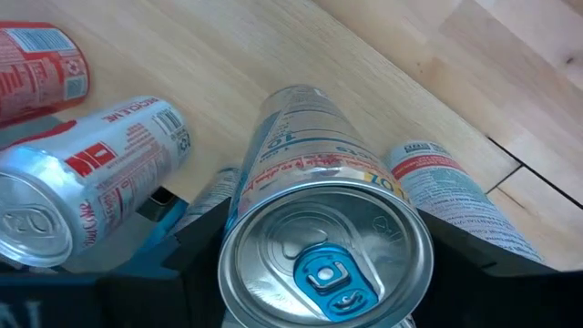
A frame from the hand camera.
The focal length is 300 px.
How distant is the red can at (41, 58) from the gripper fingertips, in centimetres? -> 20.9 centimetres
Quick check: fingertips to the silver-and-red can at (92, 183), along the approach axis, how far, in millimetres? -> 35 millimetres
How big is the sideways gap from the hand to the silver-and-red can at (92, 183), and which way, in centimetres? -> 10.6 centimetres left
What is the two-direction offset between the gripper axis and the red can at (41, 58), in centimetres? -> 17.1 centimetres left, then 5.3 centimetres up
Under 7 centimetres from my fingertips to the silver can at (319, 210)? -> yes
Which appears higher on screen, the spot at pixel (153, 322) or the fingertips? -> the fingertips
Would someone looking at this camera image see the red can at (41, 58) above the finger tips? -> yes
